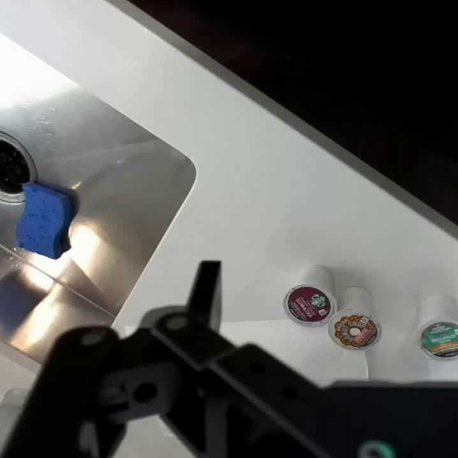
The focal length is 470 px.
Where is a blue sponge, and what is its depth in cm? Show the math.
Location: (40, 223)
Edges: (20, 216), (70, 225)
Apparent span = sqrt((70 - 20)^2 + (225 - 216)^2) = 51 px
Physical span: about 7.8 cm
Depth = focal length * physical span / apparent span = 470 * 7.8 / 51 = 71.9 cm
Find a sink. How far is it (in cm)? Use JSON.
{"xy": [121, 158], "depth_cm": 65.6}
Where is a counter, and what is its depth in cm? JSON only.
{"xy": [261, 210], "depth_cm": 45.1}
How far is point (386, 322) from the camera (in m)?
0.479
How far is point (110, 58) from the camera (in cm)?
41.5
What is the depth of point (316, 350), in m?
0.514
